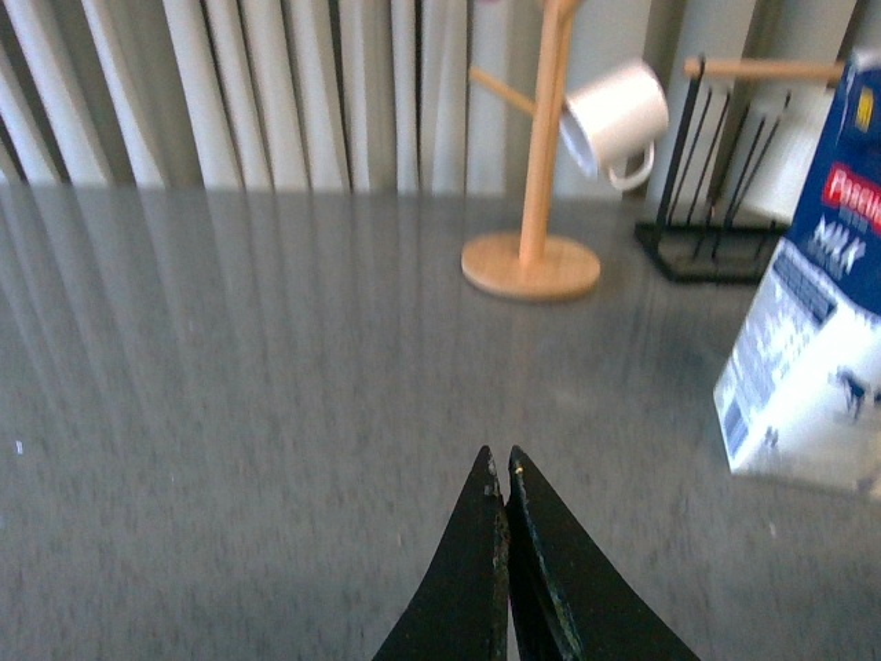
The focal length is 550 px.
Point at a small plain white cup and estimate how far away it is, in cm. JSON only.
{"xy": [617, 116], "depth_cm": 42.2}
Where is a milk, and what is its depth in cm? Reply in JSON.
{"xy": [811, 343], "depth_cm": 25.2}
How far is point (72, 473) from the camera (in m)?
0.286
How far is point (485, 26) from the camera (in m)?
0.601
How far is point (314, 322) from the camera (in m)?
0.429
